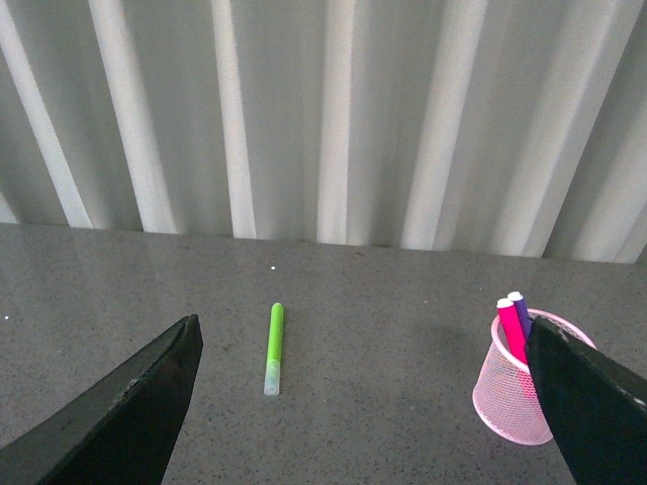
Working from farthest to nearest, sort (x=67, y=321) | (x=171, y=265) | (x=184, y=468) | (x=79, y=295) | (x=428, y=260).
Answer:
(x=428, y=260) → (x=171, y=265) → (x=79, y=295) → (x=67, y=321) → (x=184, y=468)

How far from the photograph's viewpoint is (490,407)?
0.389 metres

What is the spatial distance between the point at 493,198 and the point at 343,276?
0.941ft

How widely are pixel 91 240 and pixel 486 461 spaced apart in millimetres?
646

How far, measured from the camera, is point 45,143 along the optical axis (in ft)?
1.990

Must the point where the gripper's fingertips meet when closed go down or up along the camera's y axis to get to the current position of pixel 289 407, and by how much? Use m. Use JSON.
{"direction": "down", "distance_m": 0.139}

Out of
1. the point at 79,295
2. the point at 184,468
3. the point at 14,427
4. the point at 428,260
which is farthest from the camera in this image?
the point at 428,260

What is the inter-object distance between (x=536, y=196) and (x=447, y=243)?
15.3cm

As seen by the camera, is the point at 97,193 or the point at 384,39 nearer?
the point at 384,39

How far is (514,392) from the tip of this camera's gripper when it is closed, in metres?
0.318

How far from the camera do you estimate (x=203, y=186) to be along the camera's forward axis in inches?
26.95

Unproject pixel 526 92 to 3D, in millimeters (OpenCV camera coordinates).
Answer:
(286, -220, 564)

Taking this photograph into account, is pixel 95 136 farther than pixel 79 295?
Yes

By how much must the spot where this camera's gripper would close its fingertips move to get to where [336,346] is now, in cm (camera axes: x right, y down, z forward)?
(0.6, 9.5, 38.0)

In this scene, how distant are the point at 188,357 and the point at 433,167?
56.5 centimetres

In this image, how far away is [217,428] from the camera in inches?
15.08

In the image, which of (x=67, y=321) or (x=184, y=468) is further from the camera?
(x=67, y=321)

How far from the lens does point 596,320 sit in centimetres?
54.4

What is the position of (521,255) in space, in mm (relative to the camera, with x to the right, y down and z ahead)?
(332, 11, 673)

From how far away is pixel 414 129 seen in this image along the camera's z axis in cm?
59.6

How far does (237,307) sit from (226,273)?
8.2cm

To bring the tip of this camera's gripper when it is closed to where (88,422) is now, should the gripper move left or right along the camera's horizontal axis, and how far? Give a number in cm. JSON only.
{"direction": "left", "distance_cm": 4.6}

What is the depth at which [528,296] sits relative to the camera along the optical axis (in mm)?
582

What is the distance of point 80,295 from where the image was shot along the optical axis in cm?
54.5

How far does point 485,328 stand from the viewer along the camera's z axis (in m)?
0.518

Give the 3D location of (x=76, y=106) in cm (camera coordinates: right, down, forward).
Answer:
(-37.1, -21.3, 59.9)

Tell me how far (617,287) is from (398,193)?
0.364 metres
